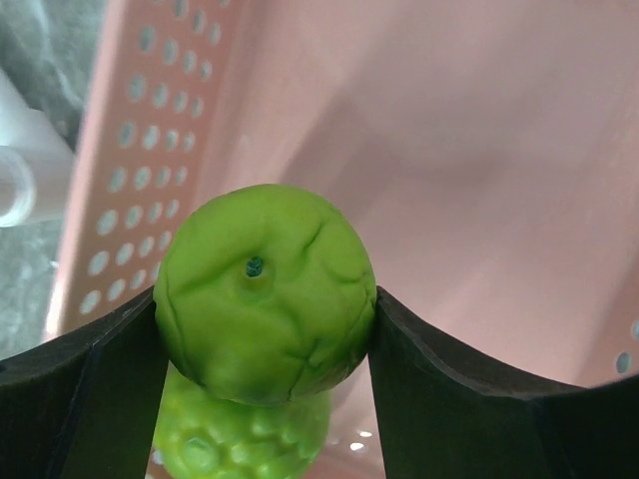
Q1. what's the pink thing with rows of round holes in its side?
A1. a plastic basket or bin

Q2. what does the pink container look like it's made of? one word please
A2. plastic

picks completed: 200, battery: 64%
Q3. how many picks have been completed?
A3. 200 picks have been completed.

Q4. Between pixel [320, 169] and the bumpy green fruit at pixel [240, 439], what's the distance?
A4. Approximately 0.116m.

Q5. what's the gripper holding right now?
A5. it's holding a round green object that looks like a toy fruit or vegetable.

